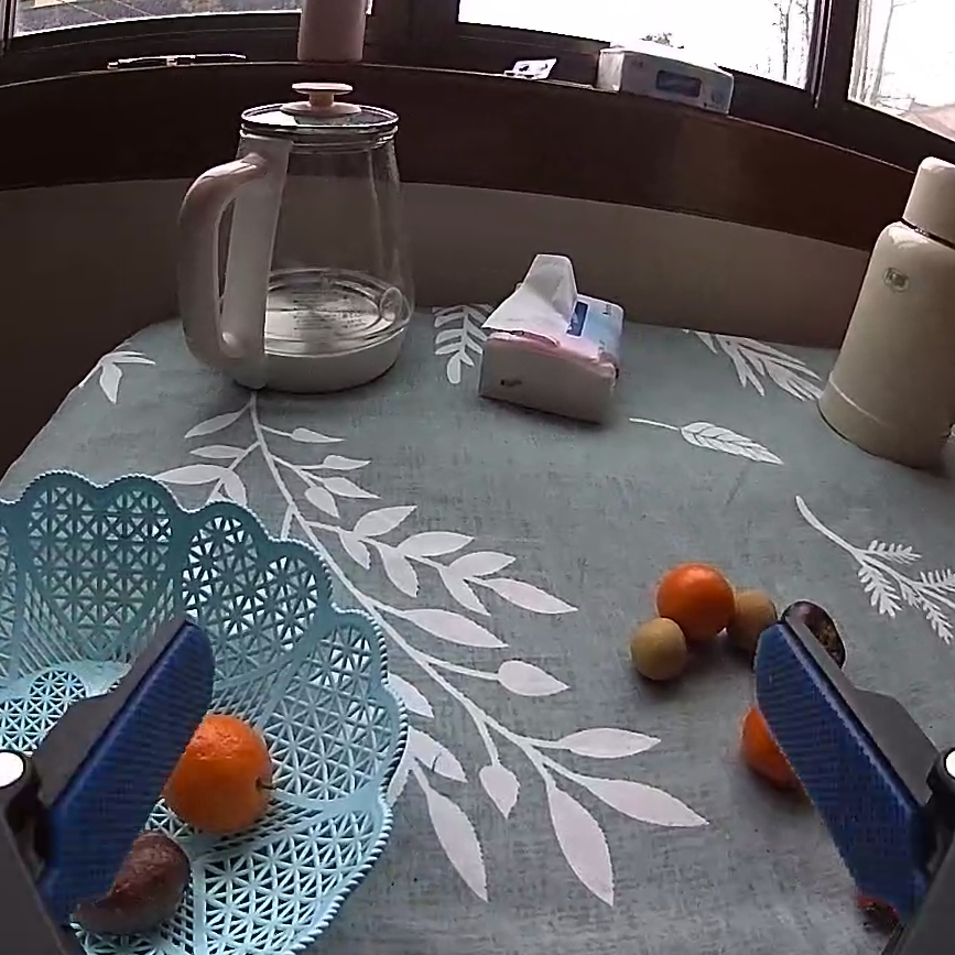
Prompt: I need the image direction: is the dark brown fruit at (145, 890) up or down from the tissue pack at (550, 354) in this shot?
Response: Down

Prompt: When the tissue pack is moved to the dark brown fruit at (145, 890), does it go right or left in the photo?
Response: Left

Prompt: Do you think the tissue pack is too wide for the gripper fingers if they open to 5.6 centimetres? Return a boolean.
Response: True

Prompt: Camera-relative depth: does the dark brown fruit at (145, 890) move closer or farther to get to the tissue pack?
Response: Farther

